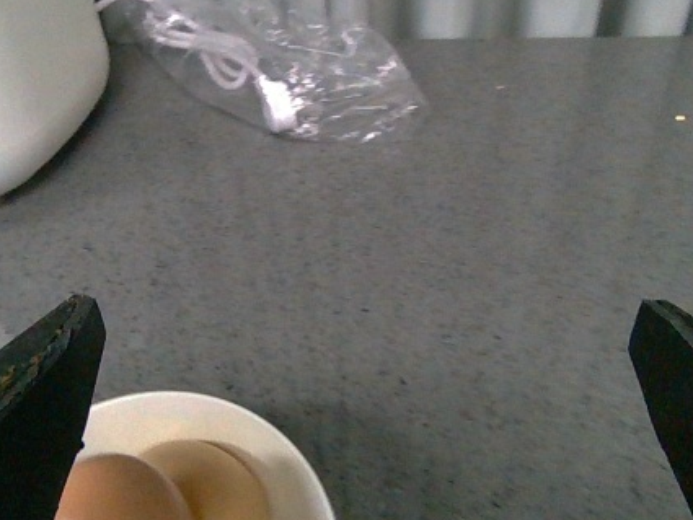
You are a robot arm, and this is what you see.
Move the end effector until it points at the orange-brown egg seen at <119, 506> — how far in each direction, sideways and vertical?
Answer:
Move the gripper 5.2 cm left and 7.6 cm down.
Along the line the hand is pointing, how far ahead of the fingertips does the orange-brown egg seen at <119, 506> lie?
Answer:
1.7 cm ahead.
